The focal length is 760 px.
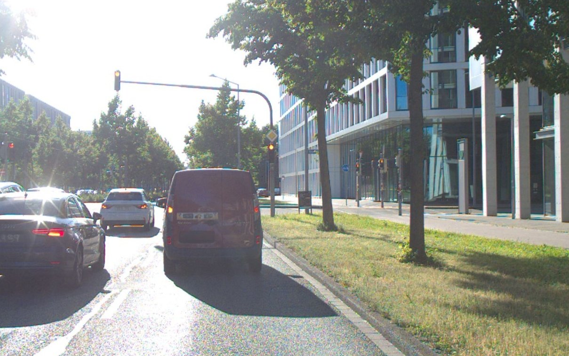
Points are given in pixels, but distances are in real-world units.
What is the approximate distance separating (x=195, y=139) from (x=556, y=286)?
6717cm

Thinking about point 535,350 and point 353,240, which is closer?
point 535,350

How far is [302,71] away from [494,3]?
1061 centimetres

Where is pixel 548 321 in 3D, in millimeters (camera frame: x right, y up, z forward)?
(2682, -1397, 7973)

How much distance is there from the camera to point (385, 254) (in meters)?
15.9

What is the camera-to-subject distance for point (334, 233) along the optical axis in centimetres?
2216

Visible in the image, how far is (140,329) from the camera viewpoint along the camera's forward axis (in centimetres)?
807

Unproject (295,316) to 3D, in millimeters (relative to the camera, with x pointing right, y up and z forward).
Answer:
(134, -1576, 9131)

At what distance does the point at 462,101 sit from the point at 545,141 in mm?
22291

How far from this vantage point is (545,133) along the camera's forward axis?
1484 inches

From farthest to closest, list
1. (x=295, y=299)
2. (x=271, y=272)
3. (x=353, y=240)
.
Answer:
(x=353, y=240)
(x=271, y=272)
(x=295, y=299)

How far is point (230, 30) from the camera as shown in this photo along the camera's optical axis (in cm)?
2237

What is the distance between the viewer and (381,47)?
13.8 meters

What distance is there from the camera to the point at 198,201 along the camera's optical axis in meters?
12.8

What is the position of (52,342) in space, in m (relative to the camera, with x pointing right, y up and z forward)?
(-2.29, -1.55, 7.34)

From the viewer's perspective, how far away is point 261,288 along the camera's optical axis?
445 inches

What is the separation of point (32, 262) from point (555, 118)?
26851mm

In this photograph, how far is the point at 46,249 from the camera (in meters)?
10.3

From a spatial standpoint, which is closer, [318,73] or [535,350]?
[535,350]

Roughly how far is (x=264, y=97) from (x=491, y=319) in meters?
26.7

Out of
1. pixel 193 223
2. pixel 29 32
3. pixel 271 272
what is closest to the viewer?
pixel 193 223

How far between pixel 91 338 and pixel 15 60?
20.0 meters

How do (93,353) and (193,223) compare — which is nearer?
(93,353)
